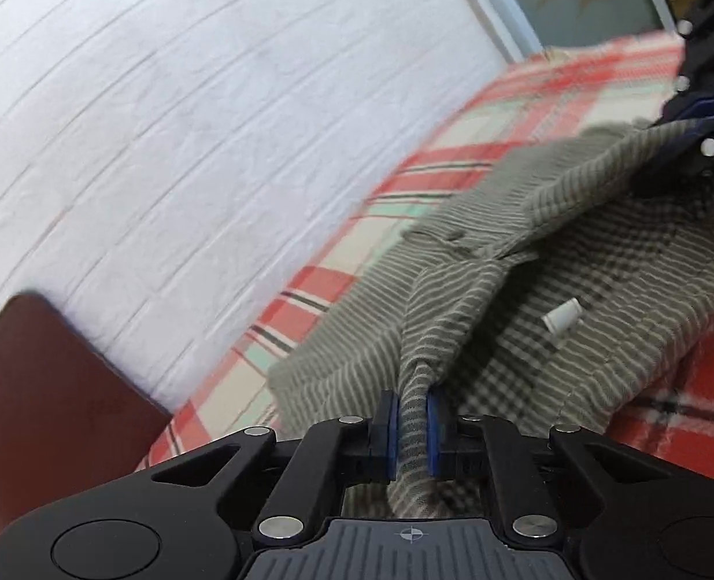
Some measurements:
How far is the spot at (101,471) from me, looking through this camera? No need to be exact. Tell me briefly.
About 0.44 metres.

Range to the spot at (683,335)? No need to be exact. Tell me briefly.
Around 0.13 metres.

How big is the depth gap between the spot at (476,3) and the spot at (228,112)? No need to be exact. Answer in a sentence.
The gap is 0.15 metres.

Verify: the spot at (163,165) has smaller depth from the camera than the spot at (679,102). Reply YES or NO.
NO

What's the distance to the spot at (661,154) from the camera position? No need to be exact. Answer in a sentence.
The spot at (661,154) sits about 0.14 metres away.

